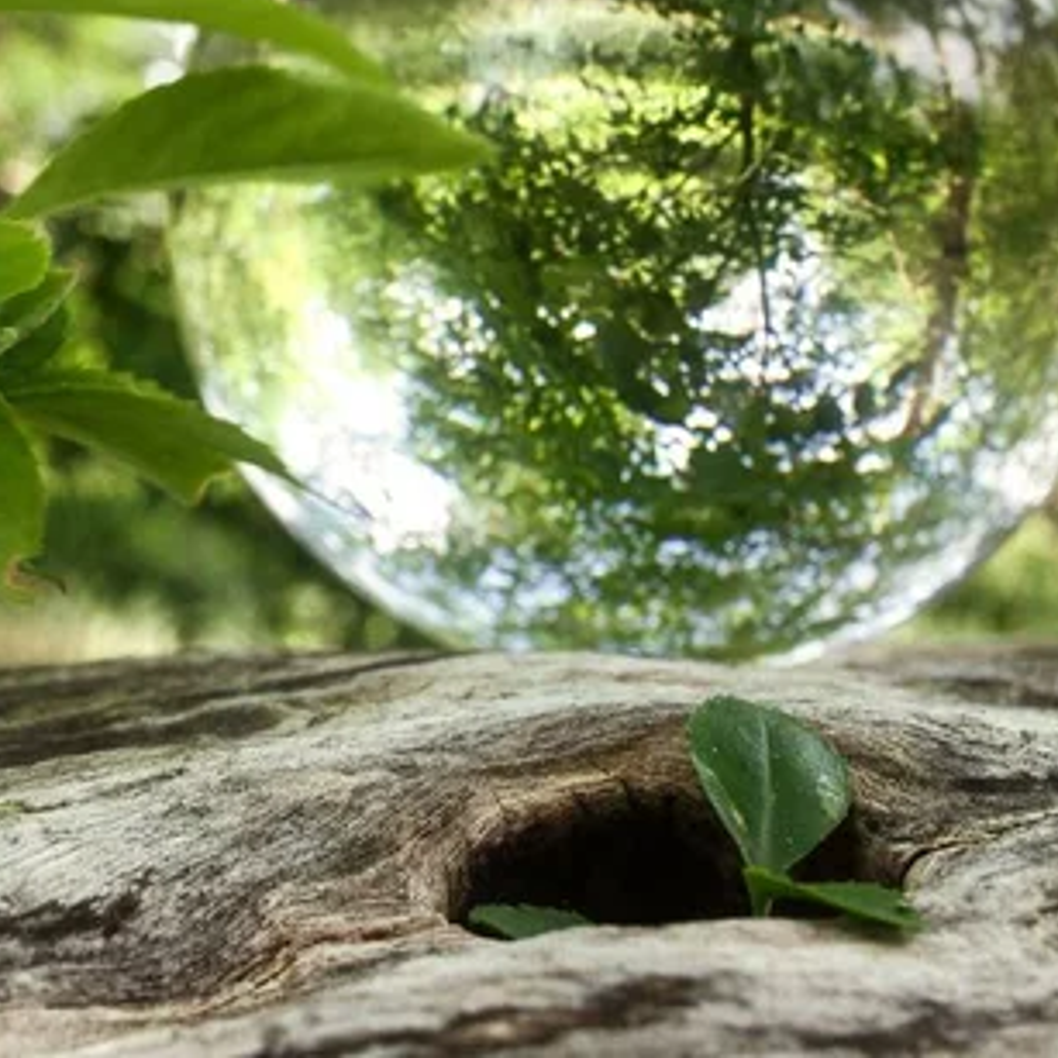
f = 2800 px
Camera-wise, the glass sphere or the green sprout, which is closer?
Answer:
The green sprout.
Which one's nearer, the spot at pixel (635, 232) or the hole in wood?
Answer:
The hole in wood.
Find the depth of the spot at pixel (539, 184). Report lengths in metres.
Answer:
Around 0.299 meters.
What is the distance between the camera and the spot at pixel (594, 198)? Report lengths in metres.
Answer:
Around 0.297 meters.
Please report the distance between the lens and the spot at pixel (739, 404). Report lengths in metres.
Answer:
Around 0.297 meters.
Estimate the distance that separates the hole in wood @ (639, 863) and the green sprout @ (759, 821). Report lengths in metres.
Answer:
Around 0.021 meters.
